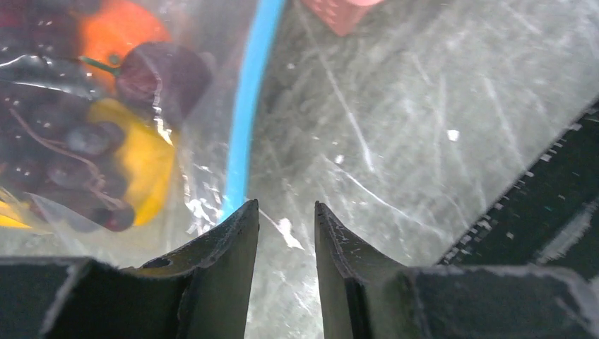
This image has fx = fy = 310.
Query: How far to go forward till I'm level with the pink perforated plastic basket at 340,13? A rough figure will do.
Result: Roughly 6 inches ahead of the tips.
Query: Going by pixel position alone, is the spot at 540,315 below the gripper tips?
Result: Yes.
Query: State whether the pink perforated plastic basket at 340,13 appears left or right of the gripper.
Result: Looks like right.
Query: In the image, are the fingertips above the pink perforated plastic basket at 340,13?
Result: No.
